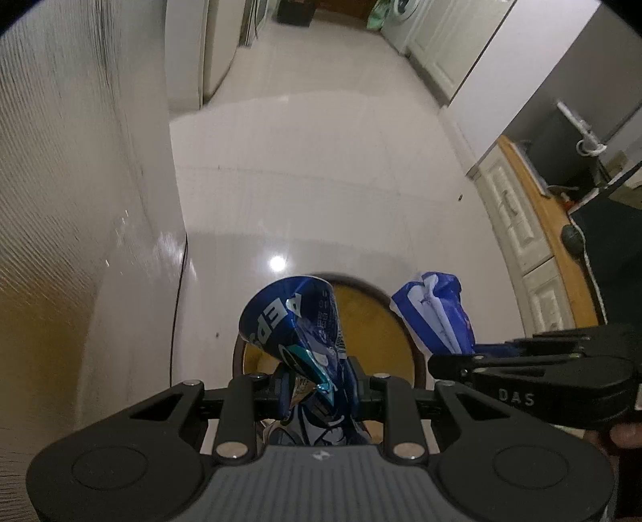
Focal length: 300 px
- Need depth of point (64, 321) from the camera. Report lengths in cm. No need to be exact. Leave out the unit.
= 15
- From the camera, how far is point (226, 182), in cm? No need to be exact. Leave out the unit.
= 73
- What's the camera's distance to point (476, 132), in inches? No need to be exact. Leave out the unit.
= 39
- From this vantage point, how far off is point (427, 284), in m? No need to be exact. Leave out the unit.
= 0.23
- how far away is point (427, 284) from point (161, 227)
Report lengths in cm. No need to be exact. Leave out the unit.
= 37
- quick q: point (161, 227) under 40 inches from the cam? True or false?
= true
